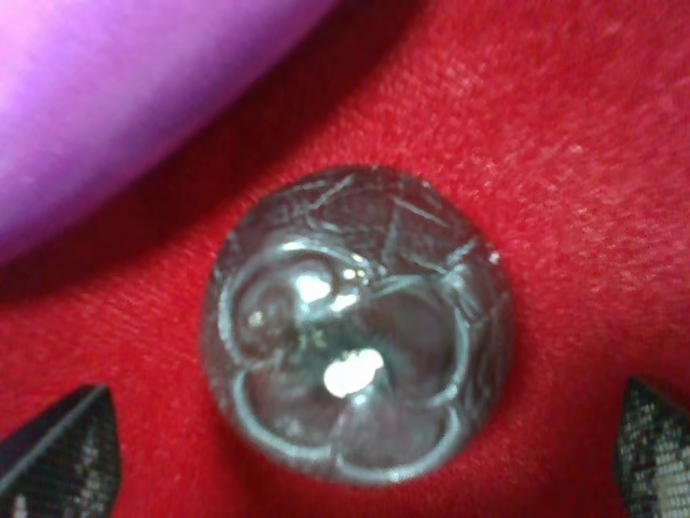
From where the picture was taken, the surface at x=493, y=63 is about 0.14 meters away.
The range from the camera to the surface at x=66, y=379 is 0.16 meters.
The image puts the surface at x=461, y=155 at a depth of 0.14 meters.
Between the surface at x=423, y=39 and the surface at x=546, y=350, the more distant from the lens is the surface at x=546, y=350.
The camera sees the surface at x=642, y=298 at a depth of 0.15 meters.
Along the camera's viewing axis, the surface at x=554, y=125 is 0.14 meters out.
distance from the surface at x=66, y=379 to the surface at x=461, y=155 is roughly 0.11 meters
